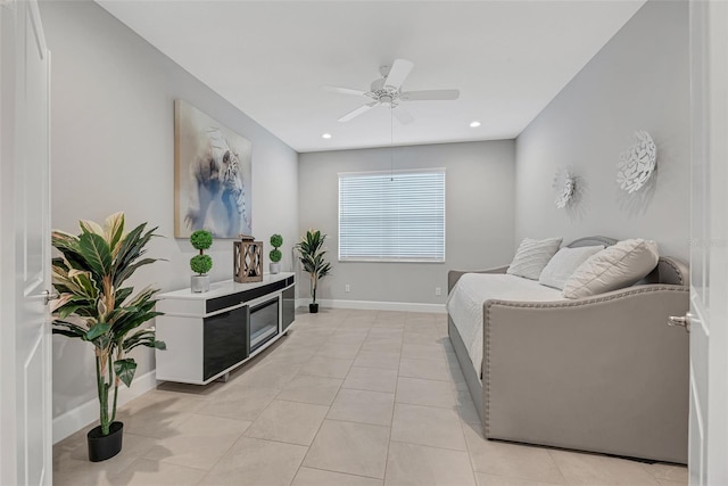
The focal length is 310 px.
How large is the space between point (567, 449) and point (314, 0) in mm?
2891

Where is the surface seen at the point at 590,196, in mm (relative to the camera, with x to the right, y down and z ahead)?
(1909, -392, 2588)

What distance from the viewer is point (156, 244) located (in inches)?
92.9

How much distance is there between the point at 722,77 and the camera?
1.67 feet

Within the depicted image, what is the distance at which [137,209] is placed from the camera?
2209mm

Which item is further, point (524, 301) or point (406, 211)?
point (406, 211)

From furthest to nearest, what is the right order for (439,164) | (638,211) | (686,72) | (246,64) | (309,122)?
(439,164), (309,122), (246,64), (638,211), (686,72)

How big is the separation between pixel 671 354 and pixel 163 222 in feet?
10.7

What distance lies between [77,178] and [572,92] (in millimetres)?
3853

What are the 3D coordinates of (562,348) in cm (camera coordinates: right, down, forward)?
(101, 54, 156)

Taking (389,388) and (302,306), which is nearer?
(389,388)

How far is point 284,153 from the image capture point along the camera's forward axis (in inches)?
183

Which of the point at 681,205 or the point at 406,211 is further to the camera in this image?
the point at 406,211

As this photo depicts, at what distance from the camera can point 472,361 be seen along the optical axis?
1874mm

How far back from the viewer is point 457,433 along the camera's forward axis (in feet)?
5.79

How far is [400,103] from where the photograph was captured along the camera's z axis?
328cm

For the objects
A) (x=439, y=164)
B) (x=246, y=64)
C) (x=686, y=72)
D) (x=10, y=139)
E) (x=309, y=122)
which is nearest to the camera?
(x=10, y=139)

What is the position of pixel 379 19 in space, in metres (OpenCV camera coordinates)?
(0.10, -1.47, 2.03)

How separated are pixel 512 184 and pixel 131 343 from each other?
4.71 metres

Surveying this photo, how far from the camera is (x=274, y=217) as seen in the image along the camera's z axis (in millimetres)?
4336

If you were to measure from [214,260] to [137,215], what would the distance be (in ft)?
3.04

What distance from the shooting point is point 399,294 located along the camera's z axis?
486 cm

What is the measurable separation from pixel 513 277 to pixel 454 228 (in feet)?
5.64
